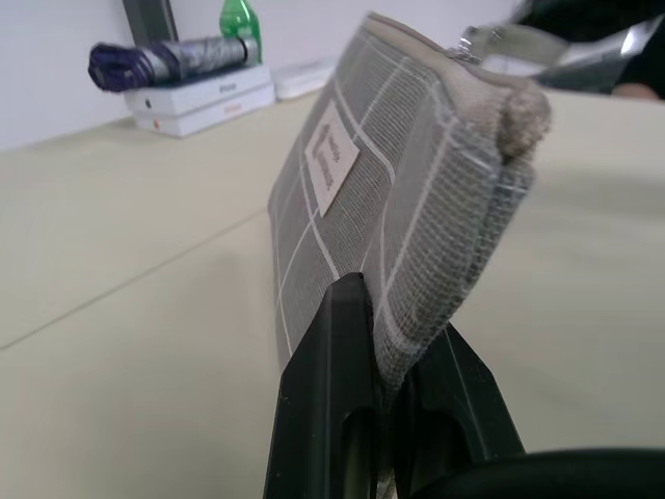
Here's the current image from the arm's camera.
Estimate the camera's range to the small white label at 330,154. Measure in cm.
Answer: 15.3 cm from the camera.
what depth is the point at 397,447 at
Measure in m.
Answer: The point at 397,447 sits about 0.063 m away.
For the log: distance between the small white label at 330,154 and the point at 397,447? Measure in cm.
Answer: About 11.2 cm.
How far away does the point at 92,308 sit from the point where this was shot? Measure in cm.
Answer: About 23.8 cm from the camera.
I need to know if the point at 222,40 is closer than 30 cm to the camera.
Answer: no
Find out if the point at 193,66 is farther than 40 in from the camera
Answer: no
